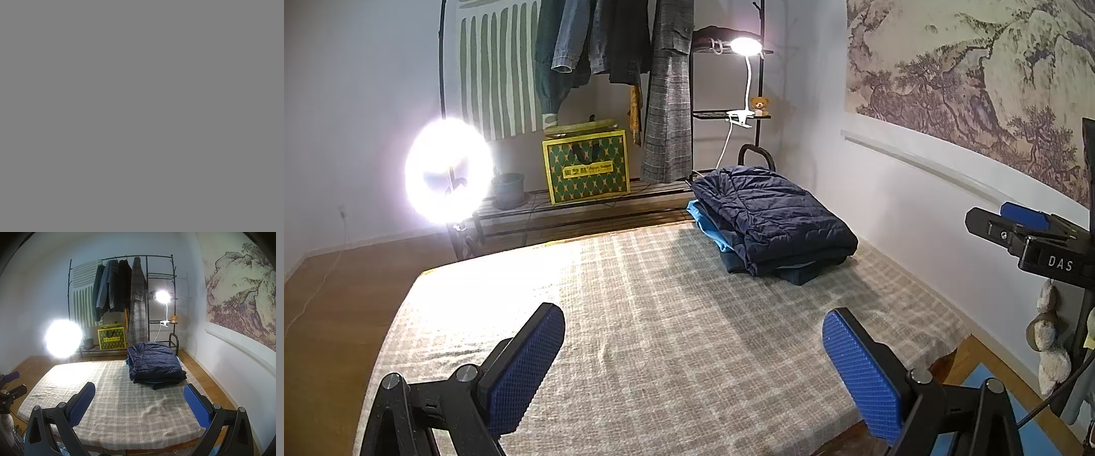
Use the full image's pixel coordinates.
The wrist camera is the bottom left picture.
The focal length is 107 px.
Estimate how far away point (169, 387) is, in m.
0.557
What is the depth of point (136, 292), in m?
0.947
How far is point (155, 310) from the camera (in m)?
1.462
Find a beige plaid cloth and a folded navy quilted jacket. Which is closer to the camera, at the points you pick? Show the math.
Beige plaid cloth: at (120, 401), depth: about 47.8 cm
Folded navy quilted jacket: at (155, 364), depth: about 57.6 cm
Comparison: 47.8 < 57.6
Answer: beige plaid cloth
